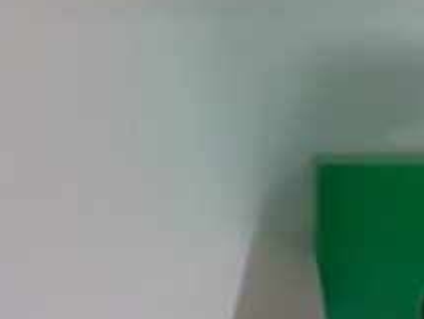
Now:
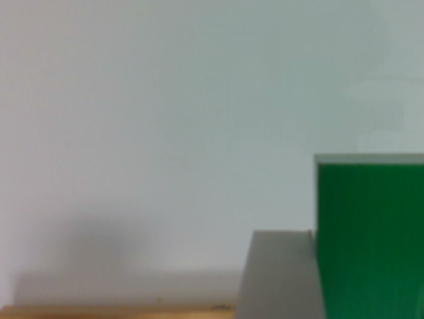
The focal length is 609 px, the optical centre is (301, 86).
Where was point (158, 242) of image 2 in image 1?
out of view
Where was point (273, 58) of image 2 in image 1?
[221, 41]
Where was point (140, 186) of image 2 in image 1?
out of view
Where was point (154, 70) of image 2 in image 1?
out of view
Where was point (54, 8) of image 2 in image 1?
out of view
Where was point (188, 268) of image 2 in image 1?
out of view
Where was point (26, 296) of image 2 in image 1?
out of view
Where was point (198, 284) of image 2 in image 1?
out of view
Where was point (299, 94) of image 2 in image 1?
[285, 131]
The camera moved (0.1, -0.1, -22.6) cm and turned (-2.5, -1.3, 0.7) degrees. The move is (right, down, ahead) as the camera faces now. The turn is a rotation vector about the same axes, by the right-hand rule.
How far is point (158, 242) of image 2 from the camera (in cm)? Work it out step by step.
Same point in image 1: out of view, so can't triangulate
Estimated depth ≈ 38.1 cm
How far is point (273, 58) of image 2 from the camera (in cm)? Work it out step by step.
Same point in image 1: (221, 41)
Lens distortion: small
Corrected for the turn = (221, 41) rotated by (2.5, 1.3, -0.7) degrees = (234, 15)
Shift in y = 15 - 58 = -43 px
Pixels from centre = 15 - 86 = -71 px
Depth = (focal length × move down - pixels from centre × move ahead) / shift = (609 × (-0.1) - (-71) × (-22.6)) / (-43) = (-60.9 - 1604.6) / (-43) = -1665.5 / (-43) = 38.7 cm
